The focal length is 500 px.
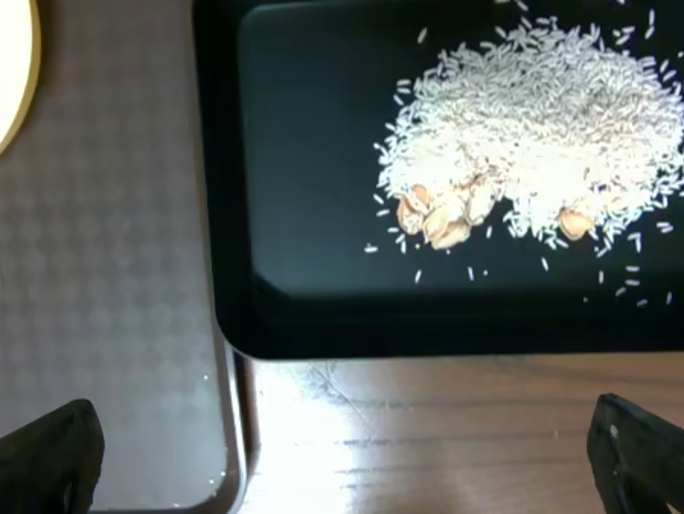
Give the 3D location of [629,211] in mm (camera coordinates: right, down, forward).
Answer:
(149, -24, 256)

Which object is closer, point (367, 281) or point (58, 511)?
point (58, 511)

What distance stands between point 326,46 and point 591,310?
0.646 ft

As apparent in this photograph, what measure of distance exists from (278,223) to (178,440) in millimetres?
141

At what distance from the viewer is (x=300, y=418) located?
284 mm

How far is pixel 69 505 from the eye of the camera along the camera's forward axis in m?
0.085

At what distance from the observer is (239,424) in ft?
0.924

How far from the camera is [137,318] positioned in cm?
27.9

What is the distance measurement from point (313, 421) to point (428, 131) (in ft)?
0.567

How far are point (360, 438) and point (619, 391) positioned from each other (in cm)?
14.6

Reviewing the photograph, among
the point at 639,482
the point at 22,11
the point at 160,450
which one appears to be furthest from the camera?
the point at 160,450

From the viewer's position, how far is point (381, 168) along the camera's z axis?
260 mm

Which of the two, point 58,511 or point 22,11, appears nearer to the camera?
point 58,511

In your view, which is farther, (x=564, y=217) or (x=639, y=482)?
(x=564, y=217)

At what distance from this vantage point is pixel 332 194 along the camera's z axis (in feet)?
0.866

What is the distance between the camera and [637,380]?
271mm

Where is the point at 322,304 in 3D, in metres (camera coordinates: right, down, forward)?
(-0.011, 0.026, 0.273)

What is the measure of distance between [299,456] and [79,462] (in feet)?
0.707

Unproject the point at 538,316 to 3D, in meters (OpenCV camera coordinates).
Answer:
(0.105, 0.032, 0.266)

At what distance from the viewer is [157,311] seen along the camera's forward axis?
0.278 metres

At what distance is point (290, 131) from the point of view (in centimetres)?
26.1

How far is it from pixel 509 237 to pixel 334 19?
0.474 ft

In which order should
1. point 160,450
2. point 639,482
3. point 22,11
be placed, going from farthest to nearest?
point 160,450 > point 22,11 > point 639,482
